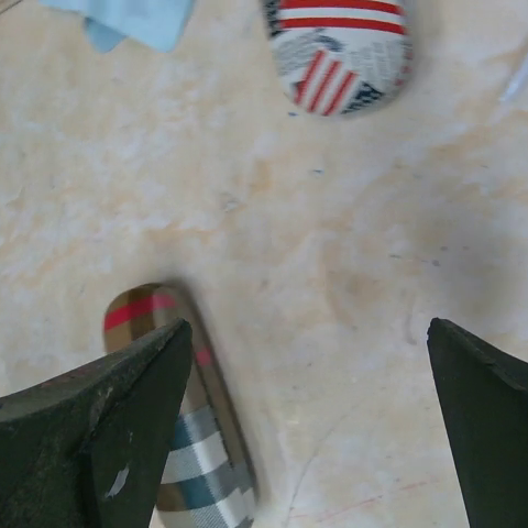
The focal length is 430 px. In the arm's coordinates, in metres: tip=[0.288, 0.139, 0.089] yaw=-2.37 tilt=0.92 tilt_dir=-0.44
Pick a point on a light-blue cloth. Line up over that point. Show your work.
Light-blue cloth: pixel (154, 22)
Going straight down, the gripper lands at: (378, 303)
Offset right in the picture ≈ -0.137 m
Offset up in the picture ≈ 0.164 m
Picture right, in the arm's axes = (cos(yaw), sin(yaw)) = (cos(-2.37), sin(-2.37)) = (-0.717, -0.697)
Picture up, in the arm's axes = (-sin(yaw), cos(yaw)) = (0.697, -0.717)
Move = offset right × picture right + offset up × picture up = -0.137 × (-0.717, -0.697) + 0.164 × (0.697, -0.717) = (0.213, -0.022) m
Goal = tip + move = (0.288, 0.139) + (0.213, -0.022) = (0.501, 0.117) m
Distance to move = √(0.213² + (-0.022)²) = 0.214 m
Lined up before moving (within 0.02 m)? 0.214 ≥ 0.02, so no
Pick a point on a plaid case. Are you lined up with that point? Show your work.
Plaid case: pixel (206, 490)
Going straight down, the gripper lands at: (378, 303)
Offset right in the picture ≈ -0.082 m
Offset up in the picture ≈ -0.100 m
Picture right, in the arm's axes = (cos(yaw), sin(yaw)) = (cos(-2.37), sin(-2.37)) = (-0.717, -0.697)
Picture up, in the arm's axes = (-sin(yaw), cos(yaw)) = (0.697, -0.717)
Move = offset right × picture right + offset up × picture up = -0.082 × (-0.717, -0.697) + (-0.100) × (0.697, -0.717) = (-0.011, 0.129) m
Goal = tip + move = (0.288, 0.139) + (-0.011, 0.129) = (0.277, 0.268) m
Distance to move = √((-0.011)² + 0.129²) = 0.129 m
Lined up (within 0.02 m)? 0.129 ≥ 0.02, so no
